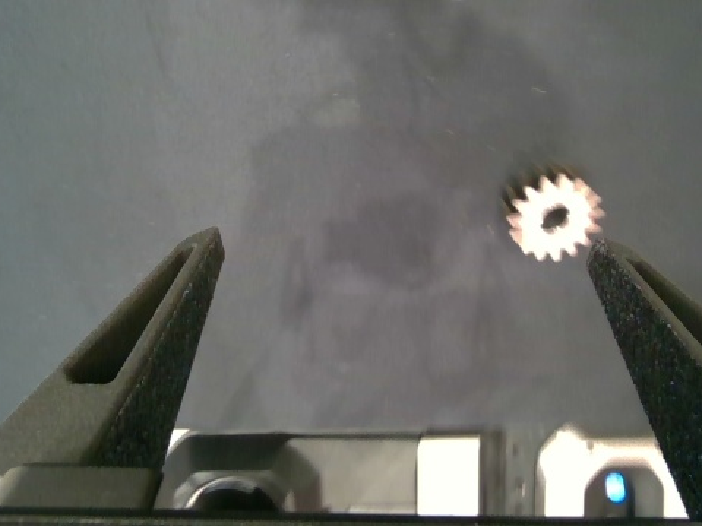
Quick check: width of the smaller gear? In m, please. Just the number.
0.040
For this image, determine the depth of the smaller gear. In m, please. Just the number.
0.229
